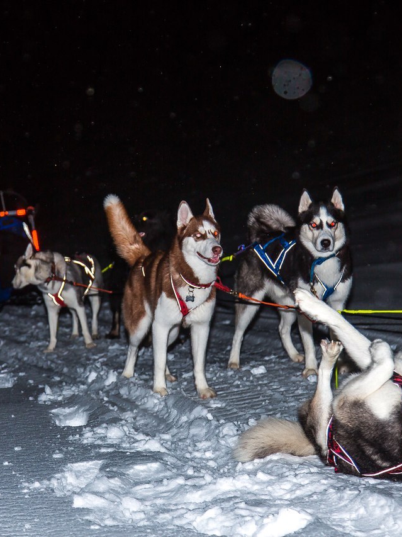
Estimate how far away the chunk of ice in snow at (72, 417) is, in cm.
467.2
